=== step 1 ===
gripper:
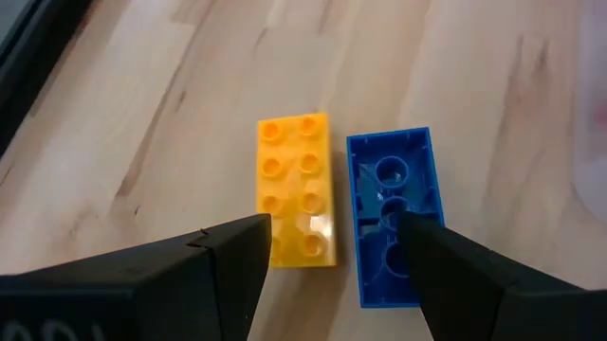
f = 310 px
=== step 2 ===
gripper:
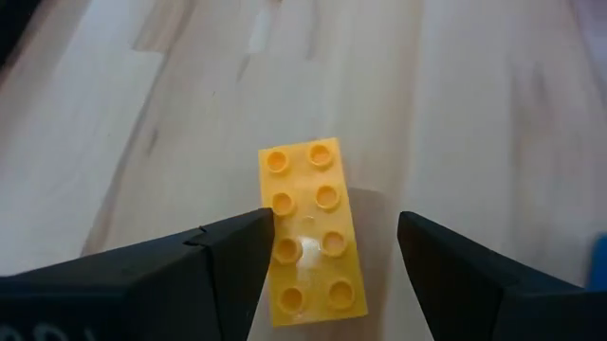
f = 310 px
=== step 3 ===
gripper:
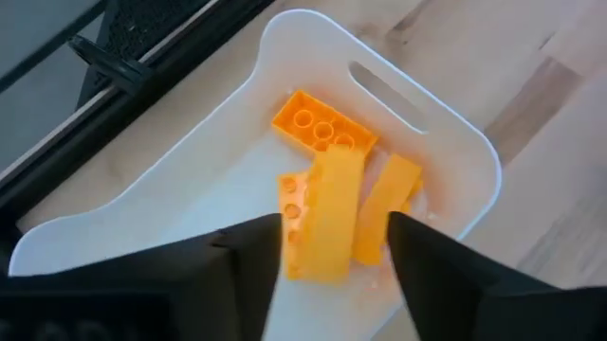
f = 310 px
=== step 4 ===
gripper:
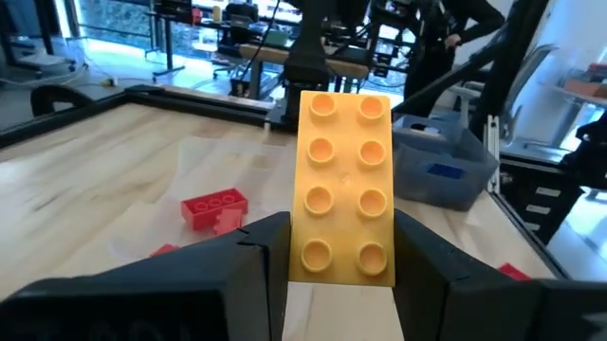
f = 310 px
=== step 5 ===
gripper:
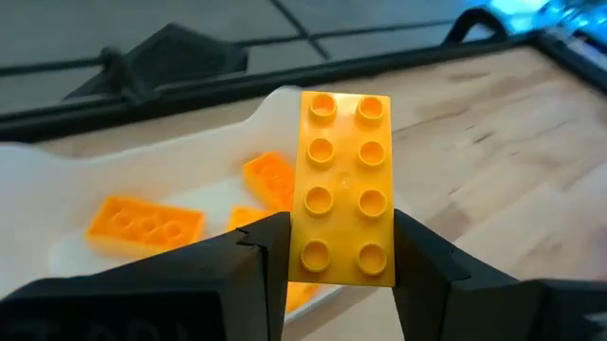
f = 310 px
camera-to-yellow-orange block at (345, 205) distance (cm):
9.4
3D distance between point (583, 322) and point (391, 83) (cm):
41.4
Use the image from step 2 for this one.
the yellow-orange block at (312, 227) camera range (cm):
10.6
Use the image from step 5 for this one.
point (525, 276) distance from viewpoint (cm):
27.1
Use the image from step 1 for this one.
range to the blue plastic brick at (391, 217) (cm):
11.4
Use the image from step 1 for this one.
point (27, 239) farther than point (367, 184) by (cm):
5.1
